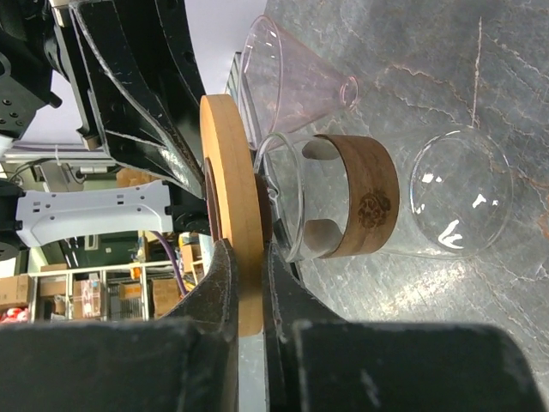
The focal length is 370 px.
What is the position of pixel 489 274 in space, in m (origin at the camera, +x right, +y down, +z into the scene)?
(0.133, 0.042, 0.234)

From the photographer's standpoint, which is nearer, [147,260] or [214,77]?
[214,77]

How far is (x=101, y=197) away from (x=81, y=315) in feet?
11.044

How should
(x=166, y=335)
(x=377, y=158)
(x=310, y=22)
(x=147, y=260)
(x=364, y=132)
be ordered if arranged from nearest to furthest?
(x=166, y=335) < (x=377, y=158) < (x=364, y=132) < (x=310, y=22) < (x=147, y=260)

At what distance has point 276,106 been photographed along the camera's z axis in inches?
20.90

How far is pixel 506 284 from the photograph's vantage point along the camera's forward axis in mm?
224

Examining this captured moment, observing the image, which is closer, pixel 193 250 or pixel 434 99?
pixel 434 99

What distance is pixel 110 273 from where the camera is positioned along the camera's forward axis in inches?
148.96

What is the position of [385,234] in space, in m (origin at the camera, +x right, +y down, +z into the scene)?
(0.058, 0.015, 0.198)

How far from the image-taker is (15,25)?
0.241 meters

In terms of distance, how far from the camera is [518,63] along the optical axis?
0.212 m

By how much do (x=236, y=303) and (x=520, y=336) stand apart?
20.3 cm

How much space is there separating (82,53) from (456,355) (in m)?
0.235

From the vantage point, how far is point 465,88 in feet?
0.801

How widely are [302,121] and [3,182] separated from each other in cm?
38.5

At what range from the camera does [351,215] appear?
0.186 m

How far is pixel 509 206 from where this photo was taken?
0.220 metres

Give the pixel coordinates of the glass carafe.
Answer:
(341, 207)
